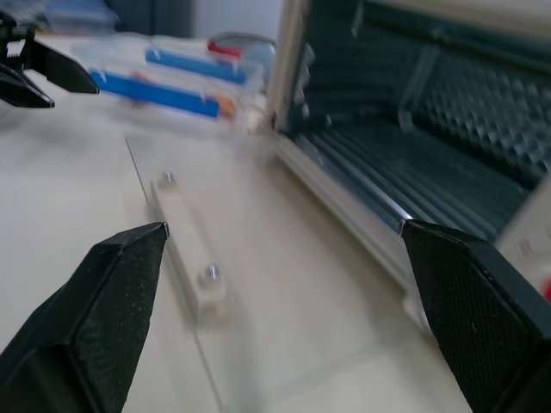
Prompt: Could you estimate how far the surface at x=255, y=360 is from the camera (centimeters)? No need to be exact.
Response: Maybe 19 centimeters.

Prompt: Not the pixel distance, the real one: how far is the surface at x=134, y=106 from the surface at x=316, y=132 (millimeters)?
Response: roughly 237 millimeters

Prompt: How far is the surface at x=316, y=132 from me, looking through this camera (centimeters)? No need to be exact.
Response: It's roughly 37 centimeters from the lens.

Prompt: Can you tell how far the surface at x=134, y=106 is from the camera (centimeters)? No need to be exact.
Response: It's roughly 43 centimeters from the lens.

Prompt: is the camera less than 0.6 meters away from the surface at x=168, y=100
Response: Yes

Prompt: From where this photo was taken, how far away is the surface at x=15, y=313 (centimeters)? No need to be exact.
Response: I'd estimate 18 centimeters.

